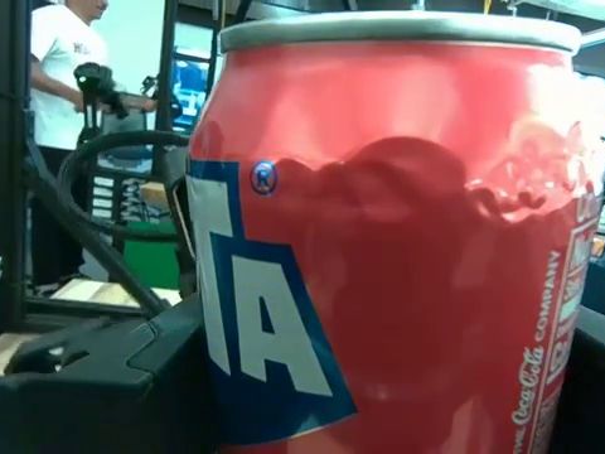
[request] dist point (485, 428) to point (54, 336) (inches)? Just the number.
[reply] 6.1
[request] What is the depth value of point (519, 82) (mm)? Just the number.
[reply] 53
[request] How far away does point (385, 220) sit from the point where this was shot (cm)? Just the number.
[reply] 5.1
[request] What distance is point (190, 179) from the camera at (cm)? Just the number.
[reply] 6.6
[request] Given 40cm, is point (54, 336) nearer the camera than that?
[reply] Yes.
